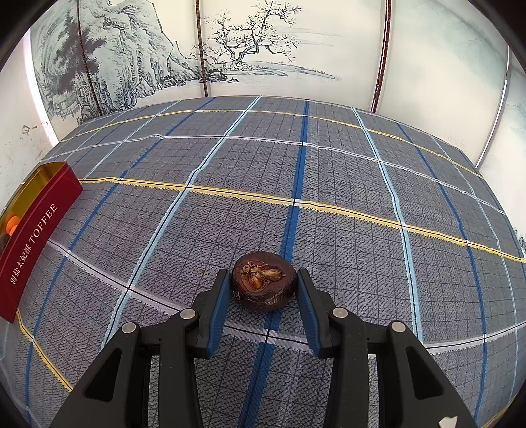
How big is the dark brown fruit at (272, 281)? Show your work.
Physical span ≈ 3.4 cm
Opposite edges: (232, 281), (295, 281)
Span in the image = 295 - 232 = 63 px
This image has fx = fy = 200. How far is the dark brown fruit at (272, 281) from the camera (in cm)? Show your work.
Depth = focal length × physical span / span in the image = 200 × 3.4 / 63 = 10.8 cm
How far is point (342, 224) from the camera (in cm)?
15.4
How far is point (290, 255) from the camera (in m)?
0.14
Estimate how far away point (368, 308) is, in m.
0.11
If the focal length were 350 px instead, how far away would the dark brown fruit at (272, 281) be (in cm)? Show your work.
Depth = focal length × physical span / span in the image = 350 × 3.4 / 63 = 18.9 cm
